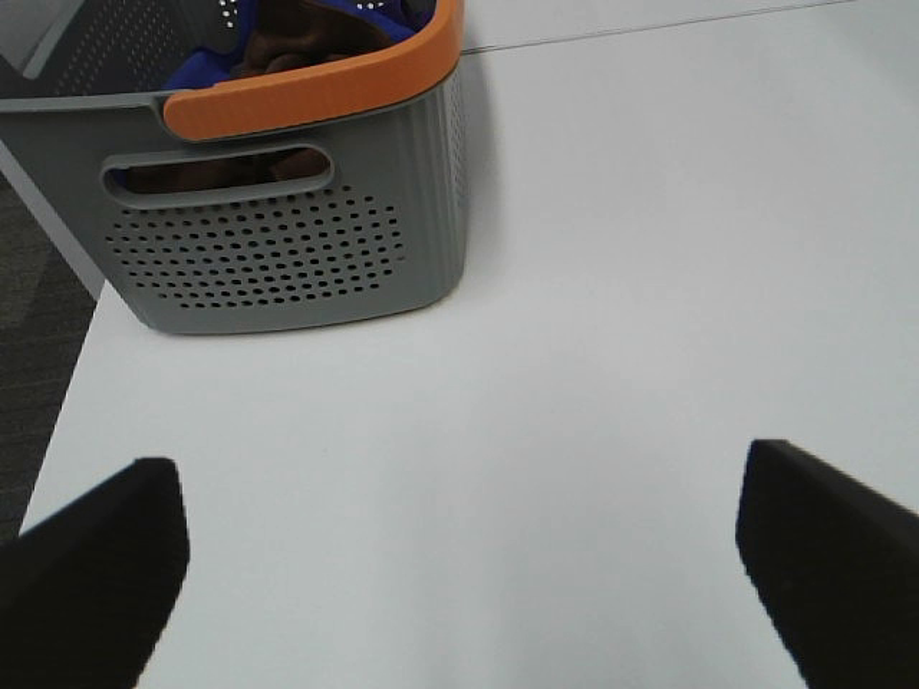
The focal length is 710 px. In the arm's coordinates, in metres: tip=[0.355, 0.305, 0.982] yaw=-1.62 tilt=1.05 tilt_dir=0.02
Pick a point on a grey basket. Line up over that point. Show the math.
Grey basket: pixel (355, 243)
Spot straight below the gripper: below the image
Gap right in the image ≈ -0.077 m
Gap up in the image ≈ 0.247 m
Image right, in the arm's axes = (cos(yaw), sin(yaw)) = (cos(-1.62), sin(-1.62)) = (-0.049, -0.999)
Image up, in the arm's axes = (-sin(yaw), cos(yaw)) = (0.999, -0.049)
Move = gap right · image right + gap up · image up = -0.077 · (-0.049, -0.999) + 0.247 · (0.999, -0.049) = (0.251, 0.065) m
New position = tip + move = (0.355, 0.305) + (0.251, 0.065) = (0.606, 0.370) m
Length of the move = √(0.251² + 0.065²) = 0.259 m
Lined up before the move (within 0.02 m)? 0.259 ≥ 0.02, so no
